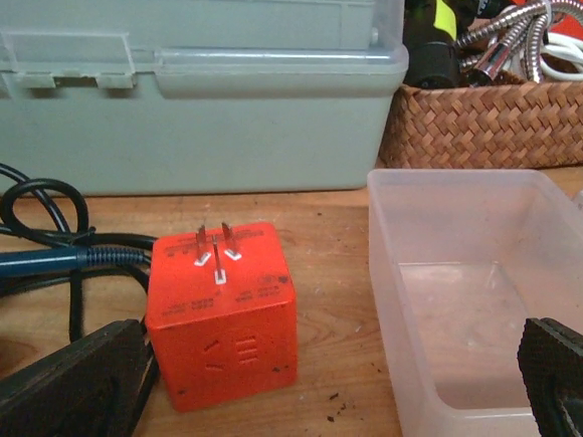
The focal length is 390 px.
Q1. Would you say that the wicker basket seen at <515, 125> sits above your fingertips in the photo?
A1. Yes.

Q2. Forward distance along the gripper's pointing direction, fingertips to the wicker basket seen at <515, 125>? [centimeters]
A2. Approx. 26.1 cm.

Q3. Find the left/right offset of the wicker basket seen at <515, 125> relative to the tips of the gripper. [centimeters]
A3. 15.7 cm right.

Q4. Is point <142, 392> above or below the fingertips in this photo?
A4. Below.

